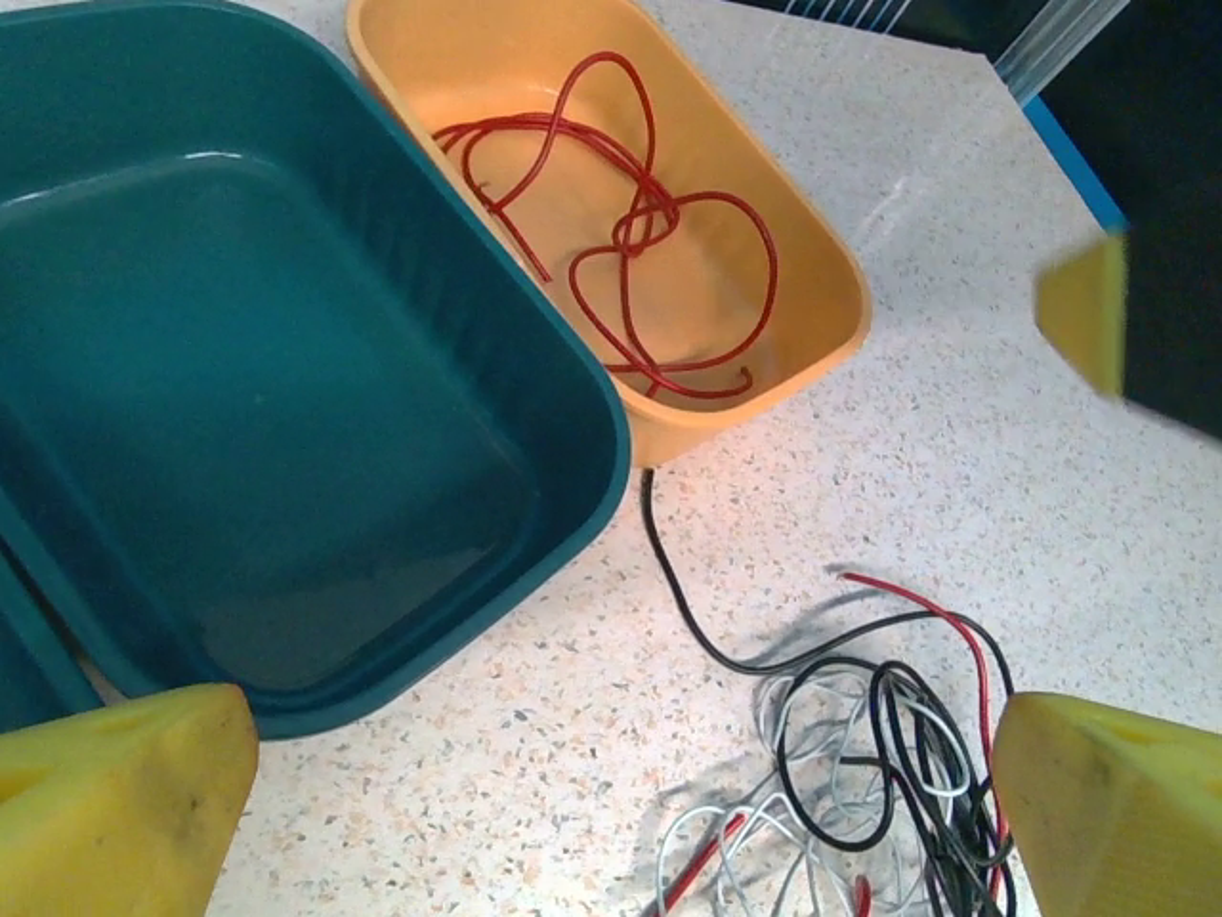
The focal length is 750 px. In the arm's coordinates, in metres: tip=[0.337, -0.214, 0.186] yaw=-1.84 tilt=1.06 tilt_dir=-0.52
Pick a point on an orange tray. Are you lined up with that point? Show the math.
Orange tray: pixel (447, 62)
Spot straight below the gripper: (405, 826)
Error right in the picture ~ -0.034 m (as if seen from straight overhead; perspective puts the point's pixel right of the landing spot)
Error up in the picture ~ 0.334 m
Picture right, in the arm's axes = (cos(yaw), sin(yaw)) = (cos(-1.84), sin(-1.84)) = (-0.266, -0.964)
Picture up, in the arm's axes = (-sin(yaw), cos(yaw)) = (0.964, -0.266)
Move = error right * picture right + error up * picture up = -0.034 * (-0.266, -0.964) + 0.334 * (0.964, -0.266) = (0.331, -0.056) m
Target = tip + move = (0.337, -0.214) + (0.331, -0.056) = (0.668, -0.270) m
Distance to move = sqrt(0.331**2 + (-0.056)**2) = 0.336 m
Lined up (within 0.02 m)? 0.336 >= 0.02, so no
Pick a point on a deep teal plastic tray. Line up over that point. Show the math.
Deep teal plastic tray: pixel (308, 434)
Spot straight below the gripper: (405, 826)
Error right in the picture ~ -0.055 m
Error up in the picture ~ 0.127 m
Picture right, in the arm's axes = (cos(yaw), sin(yaw)) = (cos(-1.84), sin(-1.84)) = (-0.266, -0.964)
Picture up, in the arm's axes = (-sin(yaw), cos(yaw)) = (0.964, -0.266)
Move = error right * picture right + error up * picture up = -0.055 * (-0.266, -0.964) + 0.127 * (0.964, -0.266) = (0.137, 0.019) m
Target = tip + move = (0.337, -0.214) + (0.137, 0.019) = (0.474, -0.195) m
Distance to move = sqrt(0.137**2 + 0.019**2) = 0.138 m
Lined up before moving (within 0.02 m)? 0.138 >= 0.02, so no
